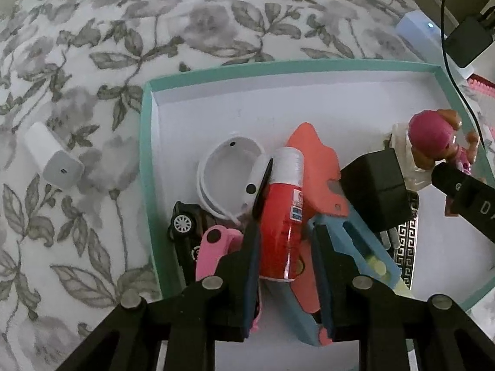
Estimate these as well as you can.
Prompt: In a left-right flipped copy of this picture, which side would the bottle located at column 283, row 212 be on relative to the black toy car, right or left?
Response: left

Prompt: If the bottle located at column 283, row 212 were shoved sideways into the black toy car, which side of the bottle located at column 283, row 212 would take the hit, right or left, as the camera sees it?
Response: left

